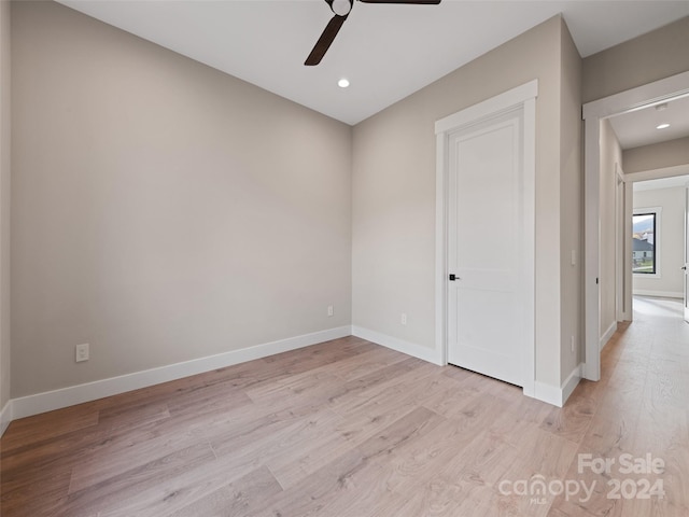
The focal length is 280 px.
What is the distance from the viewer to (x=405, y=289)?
324cm

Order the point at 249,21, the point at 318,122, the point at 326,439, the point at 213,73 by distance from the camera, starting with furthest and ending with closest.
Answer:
the point at 318,122
the point at 213,73
the point at 249,21
the point at 326,439

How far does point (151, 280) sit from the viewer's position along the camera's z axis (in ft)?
7.82

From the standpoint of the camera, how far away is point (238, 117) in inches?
113

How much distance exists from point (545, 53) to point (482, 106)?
51 cm

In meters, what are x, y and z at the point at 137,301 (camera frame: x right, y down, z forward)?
(-1.72, 0.35, 2.32)

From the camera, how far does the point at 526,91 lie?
2.20 m

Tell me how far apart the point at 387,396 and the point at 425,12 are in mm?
2934

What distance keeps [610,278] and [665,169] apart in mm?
1765

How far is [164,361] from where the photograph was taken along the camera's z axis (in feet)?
8.09

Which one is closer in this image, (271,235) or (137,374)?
(137,374)

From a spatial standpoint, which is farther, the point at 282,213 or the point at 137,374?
the point at 282,213

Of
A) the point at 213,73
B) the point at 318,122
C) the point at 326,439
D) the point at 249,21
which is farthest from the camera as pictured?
the point at 318,122

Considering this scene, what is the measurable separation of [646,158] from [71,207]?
7.00 metres

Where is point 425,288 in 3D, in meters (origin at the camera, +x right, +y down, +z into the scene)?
(0.87, 0.32, 3.01)

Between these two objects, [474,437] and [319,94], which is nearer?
[474,437]

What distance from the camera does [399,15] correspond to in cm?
209

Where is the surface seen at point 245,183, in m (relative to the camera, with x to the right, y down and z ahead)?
(-1.03, -0.78, 2.93)

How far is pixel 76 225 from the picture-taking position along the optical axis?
209 cm

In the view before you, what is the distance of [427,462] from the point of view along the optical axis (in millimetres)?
1534

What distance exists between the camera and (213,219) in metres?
2.71

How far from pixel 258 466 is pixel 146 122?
2.71m

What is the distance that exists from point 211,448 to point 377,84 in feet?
11.3
